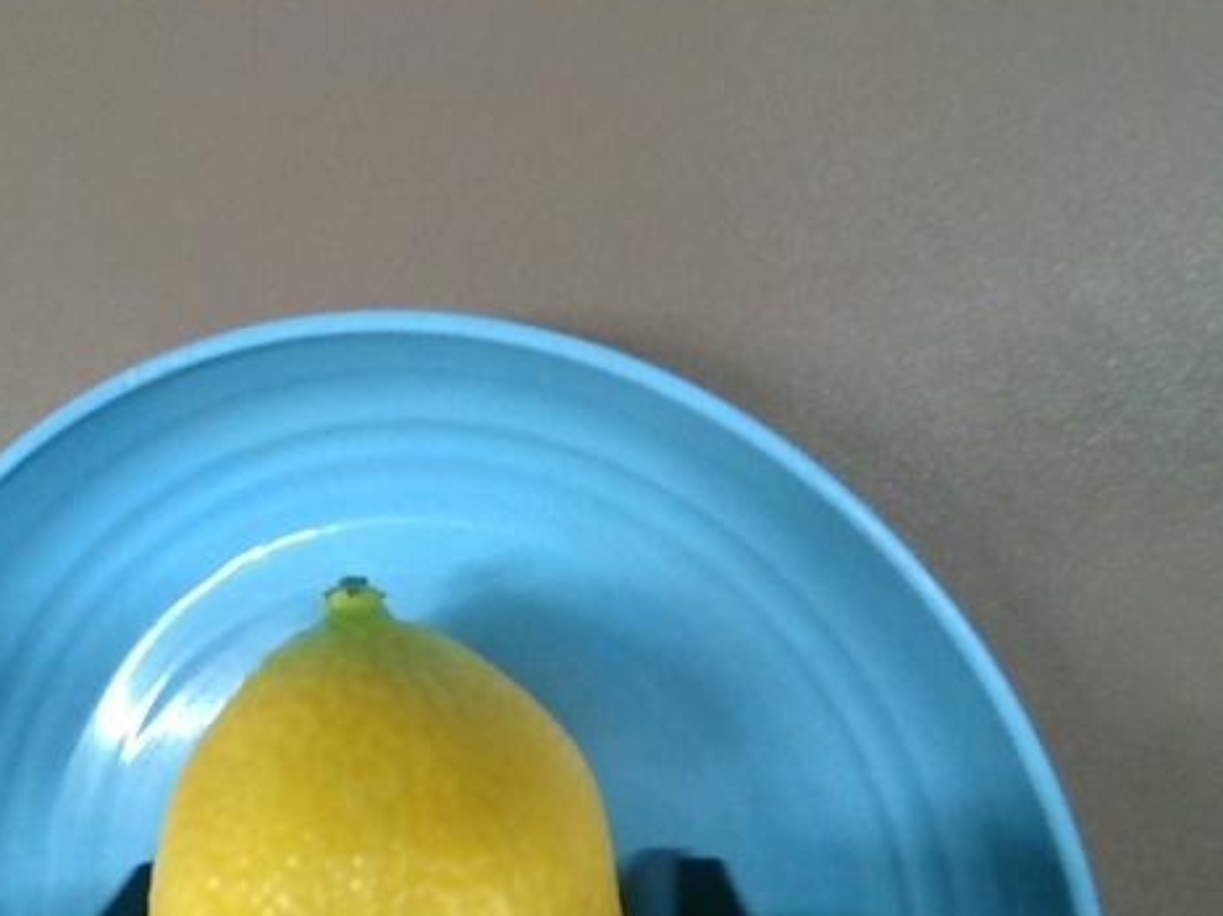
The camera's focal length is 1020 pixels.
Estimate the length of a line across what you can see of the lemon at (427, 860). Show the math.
True size ≈ 5.5 cm
Edge pixels: (156, 860), (612, 860)
Apparent size = 612 − 156 = 456 px
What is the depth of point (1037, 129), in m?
0.145
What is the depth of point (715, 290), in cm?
15.5
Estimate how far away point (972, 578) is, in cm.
14.7
